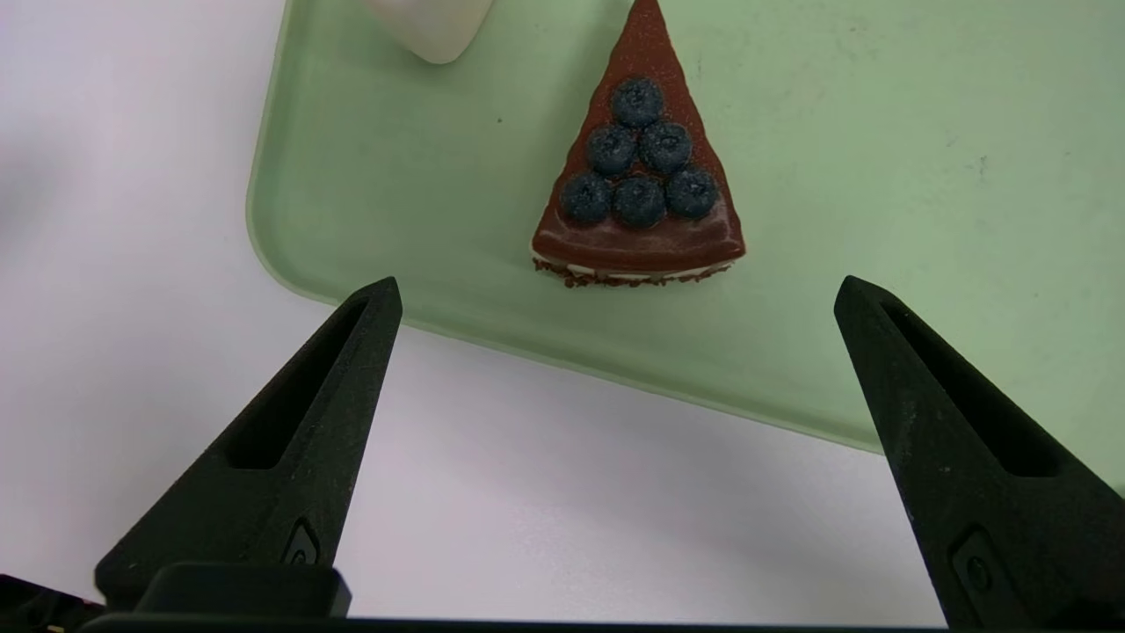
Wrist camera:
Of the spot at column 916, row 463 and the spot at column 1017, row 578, the spot at column 1017, row 578 is higher.
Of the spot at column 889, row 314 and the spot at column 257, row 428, the spot at column 889, row 314 is lower.
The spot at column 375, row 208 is 0.0 inches above the table.
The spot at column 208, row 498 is 6.6 inches above the table.
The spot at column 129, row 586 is 7.1 inches above the table.
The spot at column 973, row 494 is 6.1 inches above the table.
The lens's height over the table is 9.0 inches.
